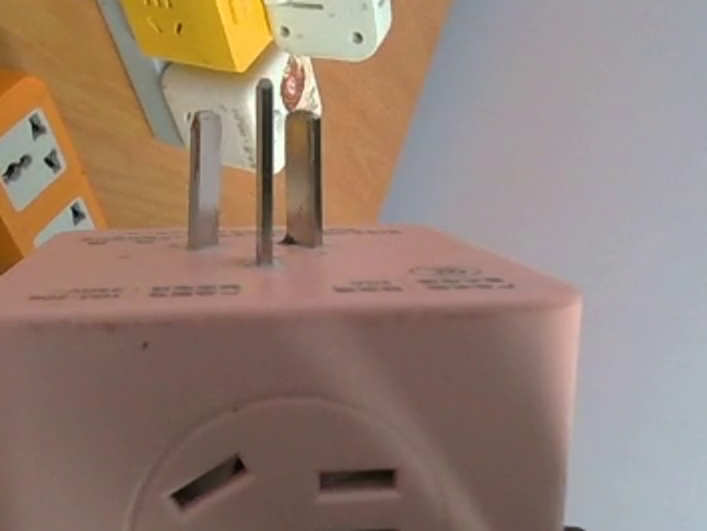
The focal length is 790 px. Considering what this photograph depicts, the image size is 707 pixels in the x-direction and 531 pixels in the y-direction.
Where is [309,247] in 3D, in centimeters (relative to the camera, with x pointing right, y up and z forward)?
(-0.6, 0.2, 10.6)

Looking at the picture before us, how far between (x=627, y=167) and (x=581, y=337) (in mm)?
162

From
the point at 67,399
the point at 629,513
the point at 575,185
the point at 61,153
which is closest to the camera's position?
the point at 67,399

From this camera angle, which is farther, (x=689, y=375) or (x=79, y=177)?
(x=689, y=375)

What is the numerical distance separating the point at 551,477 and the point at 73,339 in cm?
4.9

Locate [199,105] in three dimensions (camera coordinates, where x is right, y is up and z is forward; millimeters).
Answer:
(-77, 79, 386)

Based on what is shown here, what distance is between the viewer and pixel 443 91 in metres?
0.822

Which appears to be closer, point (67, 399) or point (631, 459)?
point (67, 399)

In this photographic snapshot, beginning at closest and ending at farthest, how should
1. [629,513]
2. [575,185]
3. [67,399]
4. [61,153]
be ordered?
[67,399] < [61,153] < [629,513] < [575,185]

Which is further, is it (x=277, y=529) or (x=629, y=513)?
(x=629, y=513)

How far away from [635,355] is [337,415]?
0.690 metres

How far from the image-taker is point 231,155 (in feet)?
1.321

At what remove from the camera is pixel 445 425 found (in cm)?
7.6

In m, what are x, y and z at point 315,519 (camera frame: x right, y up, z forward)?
(-0.004, -0.024, 0.074)

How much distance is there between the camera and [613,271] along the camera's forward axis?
73.4 centimetres

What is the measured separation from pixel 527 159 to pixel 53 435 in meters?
0.746

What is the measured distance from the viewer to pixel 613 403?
2.336 ft

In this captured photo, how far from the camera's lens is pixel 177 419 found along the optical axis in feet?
0.232

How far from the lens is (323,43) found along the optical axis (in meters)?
0.351

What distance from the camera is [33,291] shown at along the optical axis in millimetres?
75

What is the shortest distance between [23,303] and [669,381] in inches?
27.79

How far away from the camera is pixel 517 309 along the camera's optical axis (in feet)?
0.250

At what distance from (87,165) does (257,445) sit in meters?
0.357
